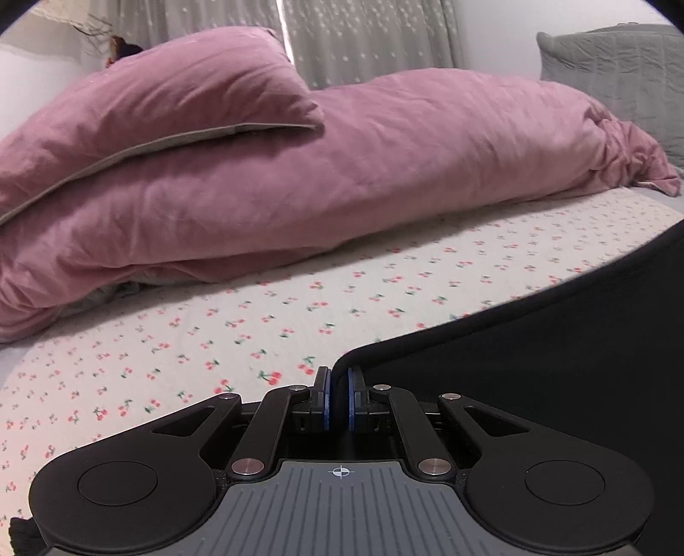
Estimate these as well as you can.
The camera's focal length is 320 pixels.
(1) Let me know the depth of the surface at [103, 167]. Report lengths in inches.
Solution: About 10.6 inches
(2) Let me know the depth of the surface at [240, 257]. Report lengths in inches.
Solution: About 12.8 inches
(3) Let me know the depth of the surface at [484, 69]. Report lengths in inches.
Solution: About 62.3 inches
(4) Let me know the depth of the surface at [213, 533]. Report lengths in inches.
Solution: About 1.5 inches
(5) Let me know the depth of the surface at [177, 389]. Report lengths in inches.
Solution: About 7.8 inches
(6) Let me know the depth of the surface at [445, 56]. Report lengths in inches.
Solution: About 65.3 inches
